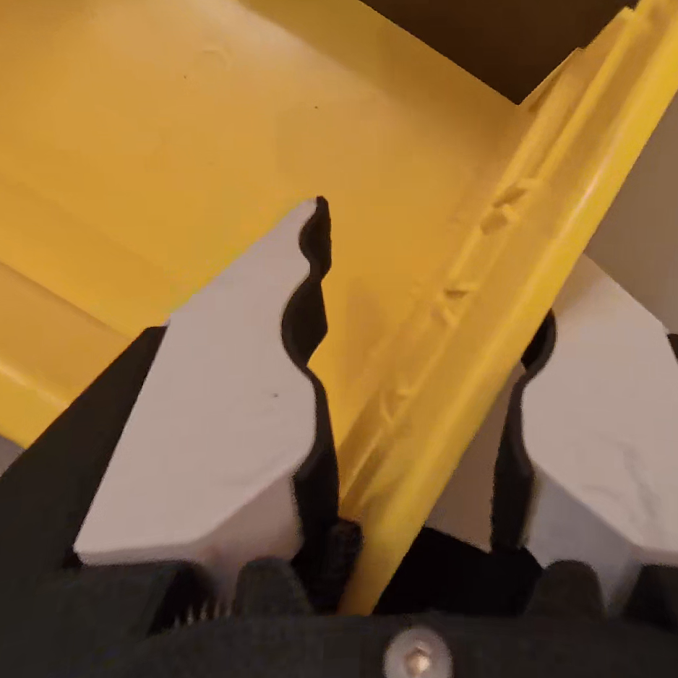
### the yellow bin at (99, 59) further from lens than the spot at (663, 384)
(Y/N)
Y

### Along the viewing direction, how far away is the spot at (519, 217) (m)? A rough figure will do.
Its depth is about 0.11 metres.

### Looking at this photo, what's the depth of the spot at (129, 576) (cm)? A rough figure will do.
Maybe 7 centimetres.

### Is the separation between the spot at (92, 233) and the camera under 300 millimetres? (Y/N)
Y

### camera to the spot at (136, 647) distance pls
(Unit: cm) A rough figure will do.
6 centimetres.

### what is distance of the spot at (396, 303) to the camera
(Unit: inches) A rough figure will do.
It's 7 inches away.

